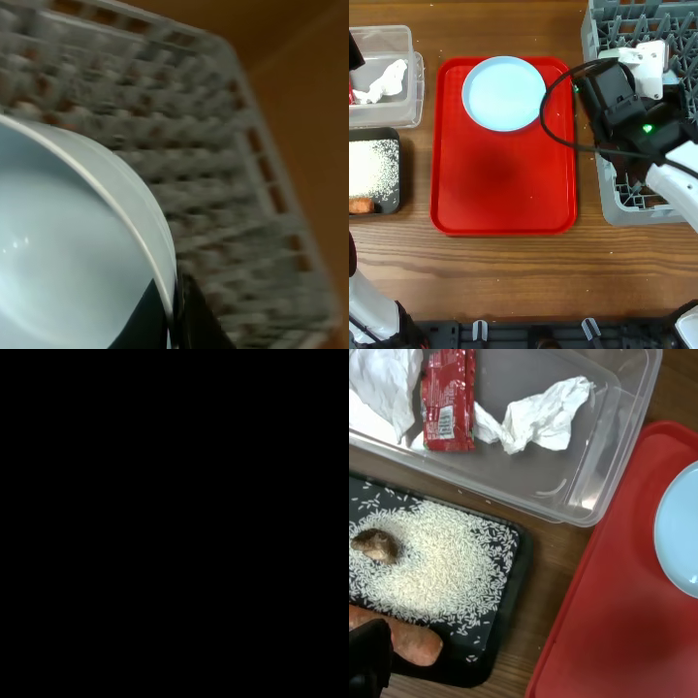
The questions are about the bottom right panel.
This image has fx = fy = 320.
How big is the sideways gap from the hand to the red wrapper located at (447,397), and which way (inches)?
Answer: left 4.1 inches
Whether the brown scrap located at (376,544) is to the gripper's right. (yes/no)
Answer: no
To aim at the carrot located at (422,643), where should the TCP go, across and up or down (inches)?
Answer: left 5.2 inches / down 7.4 inches
